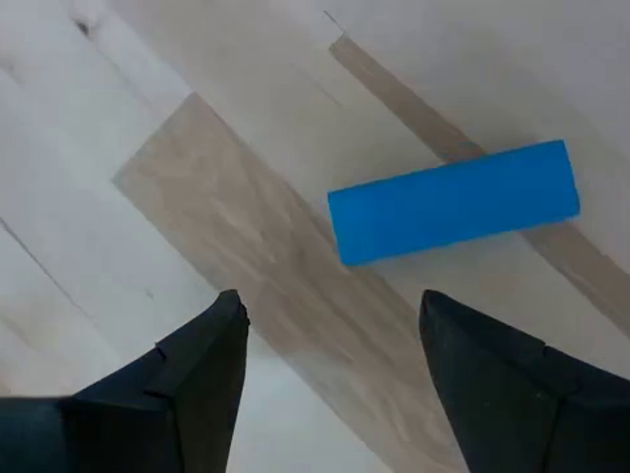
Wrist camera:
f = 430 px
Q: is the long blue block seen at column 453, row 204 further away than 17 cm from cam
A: No
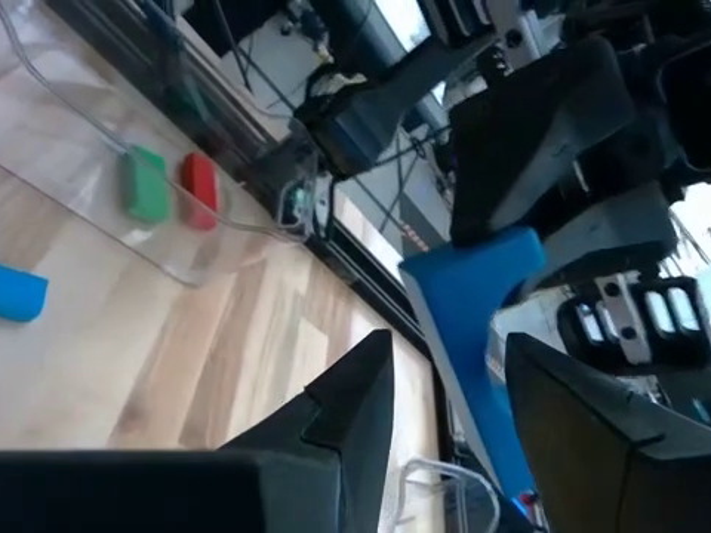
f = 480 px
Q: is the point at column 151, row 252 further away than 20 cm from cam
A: Yes
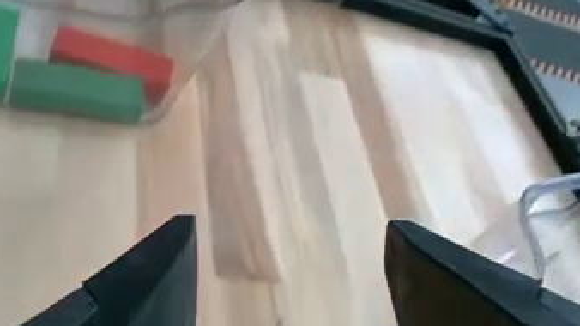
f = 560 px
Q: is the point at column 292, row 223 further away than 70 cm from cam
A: No
